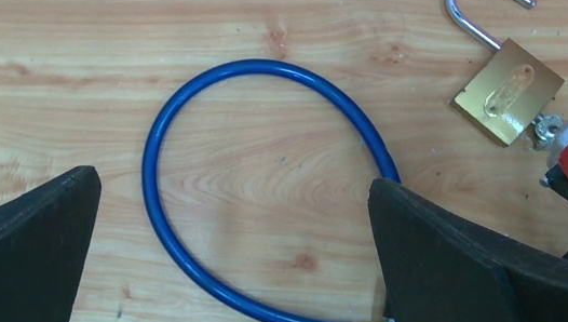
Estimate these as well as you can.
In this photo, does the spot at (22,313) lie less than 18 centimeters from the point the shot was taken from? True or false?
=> True.
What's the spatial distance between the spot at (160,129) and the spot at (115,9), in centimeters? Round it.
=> 11 centimeters.
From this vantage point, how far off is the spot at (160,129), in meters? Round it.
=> 0.34 meters.
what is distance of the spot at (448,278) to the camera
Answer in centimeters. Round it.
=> 10 centimeters.
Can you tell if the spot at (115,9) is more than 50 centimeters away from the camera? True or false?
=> False.
